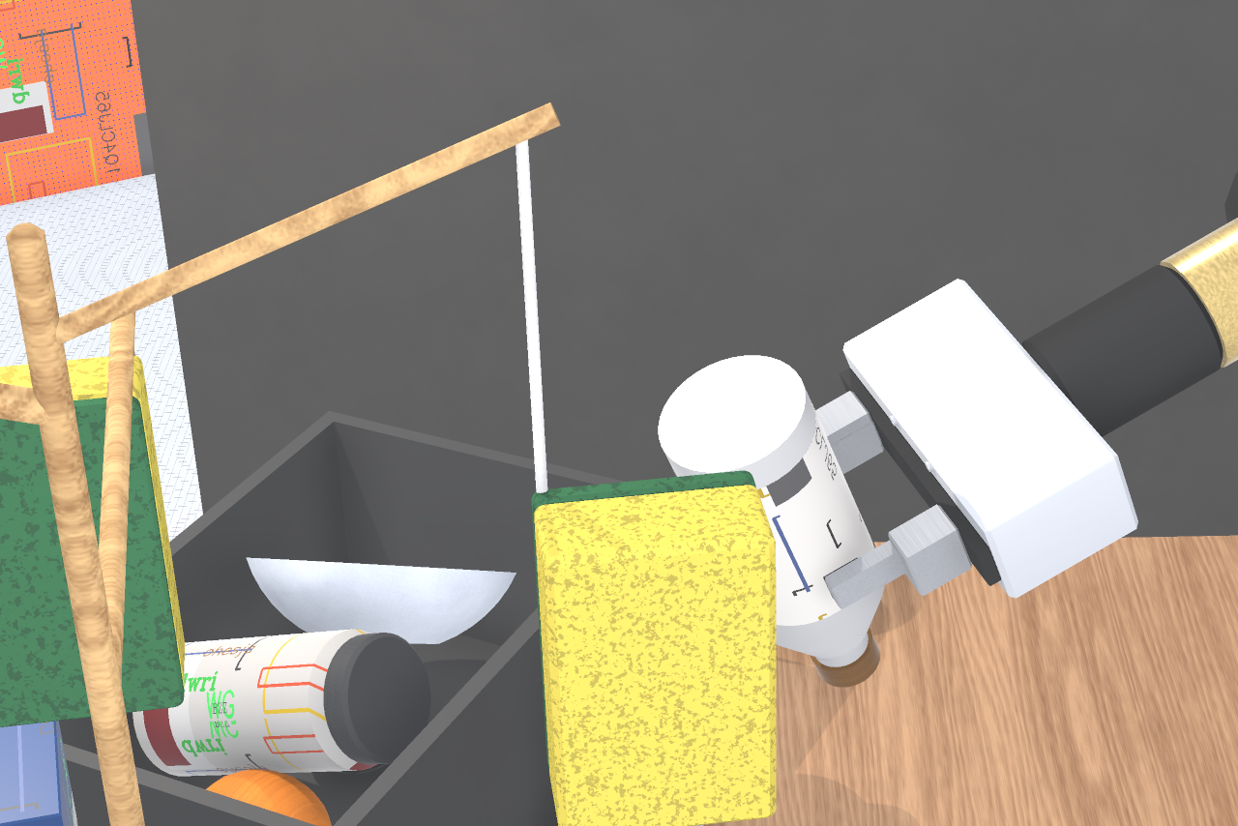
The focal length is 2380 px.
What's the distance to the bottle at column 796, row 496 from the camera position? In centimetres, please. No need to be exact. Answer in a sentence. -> The distance from the camera to the bottle at column 796, row 496 is 97 cm.
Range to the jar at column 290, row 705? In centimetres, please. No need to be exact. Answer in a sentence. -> The image puts the jar at column 290, row 705 at a depth of 106 cm.
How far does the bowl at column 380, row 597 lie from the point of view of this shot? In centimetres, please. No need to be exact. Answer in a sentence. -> In this image, the depth of the bowl at column 380, row 597 is roughly 111 cm.
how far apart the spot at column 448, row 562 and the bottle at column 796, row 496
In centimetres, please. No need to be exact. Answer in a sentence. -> The spot at column 448, row 562 and the bottle at column 796, row 496 sit about 34 cm from each other.
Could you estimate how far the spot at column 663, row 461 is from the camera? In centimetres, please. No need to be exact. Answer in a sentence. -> The scene depth at the spot at column 663, row 461 is 164 cm.
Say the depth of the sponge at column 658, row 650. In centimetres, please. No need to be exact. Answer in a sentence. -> The distance between the lens and the sponge at column 658, row 650 is 57 cm.
